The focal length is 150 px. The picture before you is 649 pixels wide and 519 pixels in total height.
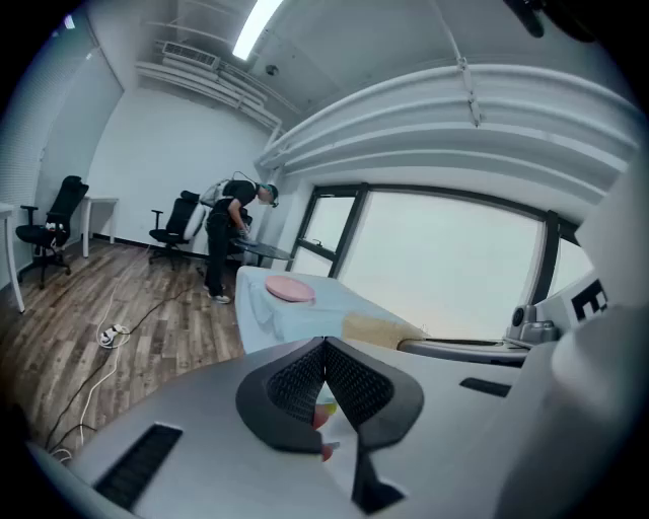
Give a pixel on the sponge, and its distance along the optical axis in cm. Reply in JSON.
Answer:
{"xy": [380, 329], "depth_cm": 13.4}

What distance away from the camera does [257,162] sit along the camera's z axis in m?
2.474

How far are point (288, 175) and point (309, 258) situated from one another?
1.564 meters

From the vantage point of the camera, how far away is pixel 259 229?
255.3 centimetres

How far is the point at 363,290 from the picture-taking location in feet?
4.718

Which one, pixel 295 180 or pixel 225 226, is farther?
pixel 295 180

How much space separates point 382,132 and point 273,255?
4.873 ft

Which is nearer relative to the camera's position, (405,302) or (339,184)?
(405,302)

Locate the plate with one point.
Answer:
(291, 290)

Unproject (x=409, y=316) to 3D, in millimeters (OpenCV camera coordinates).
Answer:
(668, 443, 1075)

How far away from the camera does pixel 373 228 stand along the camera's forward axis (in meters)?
1.480

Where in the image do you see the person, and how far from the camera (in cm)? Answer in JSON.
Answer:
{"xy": [228, 237], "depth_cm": 152.4}

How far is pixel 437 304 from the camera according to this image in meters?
0.937

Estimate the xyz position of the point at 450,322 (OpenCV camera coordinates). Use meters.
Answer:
(0.878, 0.433, 0.842)

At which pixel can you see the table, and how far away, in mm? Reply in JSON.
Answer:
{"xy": [266, 313], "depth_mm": 542}

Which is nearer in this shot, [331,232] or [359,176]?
[359,176]

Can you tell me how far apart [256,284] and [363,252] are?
3.701 feet

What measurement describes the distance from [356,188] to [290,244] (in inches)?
48.98

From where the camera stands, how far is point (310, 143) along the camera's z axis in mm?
1422

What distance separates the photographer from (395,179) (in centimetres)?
120.6

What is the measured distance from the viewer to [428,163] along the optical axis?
0.810m
